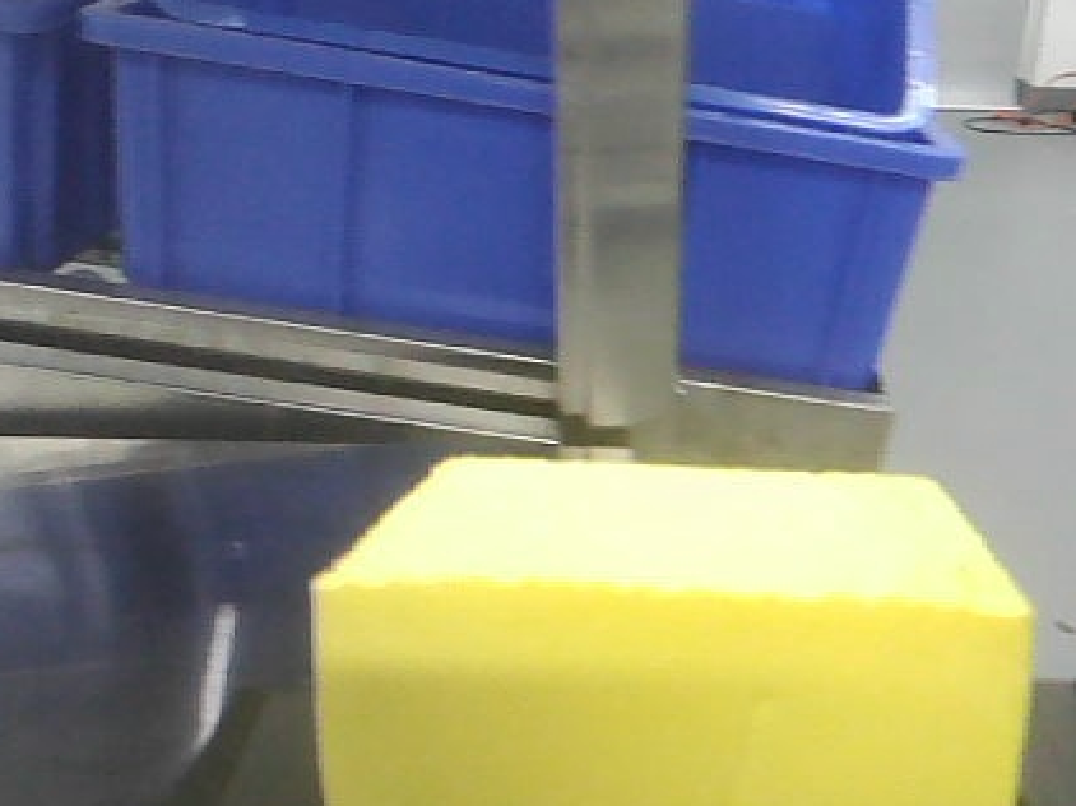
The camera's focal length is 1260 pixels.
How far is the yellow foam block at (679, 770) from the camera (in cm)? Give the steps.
Real size ≈ 4.8 cm
Endpoints: (319, 770), (1018, 770)
Size in pixels = 1018 - 319 = 699 px
Distance = focal length · real size / size in pixels = 1260 · 4.8 / 699 = 8.7 cm
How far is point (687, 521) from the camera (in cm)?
9.6
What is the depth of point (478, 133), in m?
0.694
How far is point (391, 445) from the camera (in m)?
0.665
